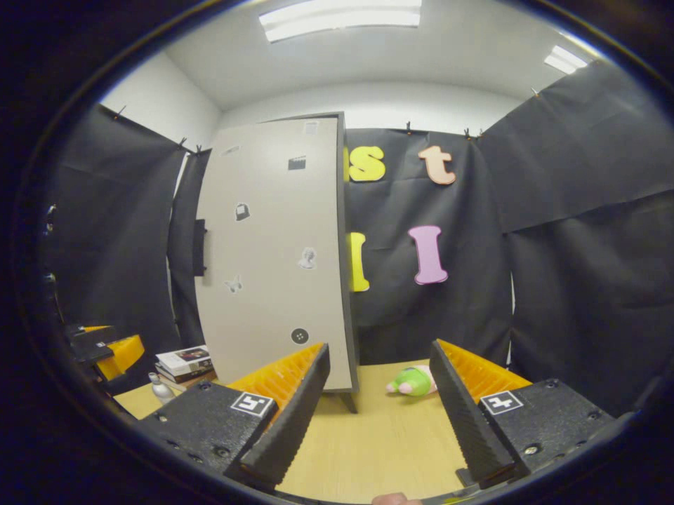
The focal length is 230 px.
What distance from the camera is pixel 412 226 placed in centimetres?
103.2

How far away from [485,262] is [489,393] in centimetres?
107.4

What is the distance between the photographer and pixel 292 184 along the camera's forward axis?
51.8cm

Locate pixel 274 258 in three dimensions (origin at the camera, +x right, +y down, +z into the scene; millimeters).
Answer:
(-142, 15, 497)

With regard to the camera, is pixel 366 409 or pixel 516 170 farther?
pixel 516 170

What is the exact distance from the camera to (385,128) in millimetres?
1146

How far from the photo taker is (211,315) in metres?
0.495

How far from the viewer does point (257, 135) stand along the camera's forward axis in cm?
55.4

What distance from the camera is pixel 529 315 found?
730 millimetres

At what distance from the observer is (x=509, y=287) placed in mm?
871

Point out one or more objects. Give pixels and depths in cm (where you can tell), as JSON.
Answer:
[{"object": "bottle", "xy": [159, 386]}, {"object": "cabinet", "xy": [275, 252], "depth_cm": 49.8}]

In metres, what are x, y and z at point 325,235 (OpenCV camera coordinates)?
(-0.026, -0.043, 0.492)

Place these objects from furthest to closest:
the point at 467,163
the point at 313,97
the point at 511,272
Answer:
the point at 313,97
the point at 467,163
the point at 511,272

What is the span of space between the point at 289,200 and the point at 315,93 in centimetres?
149.5

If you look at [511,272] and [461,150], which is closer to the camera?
[511,272]

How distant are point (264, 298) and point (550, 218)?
1.071m

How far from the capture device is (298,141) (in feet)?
1.763

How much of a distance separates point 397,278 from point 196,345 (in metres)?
1.186
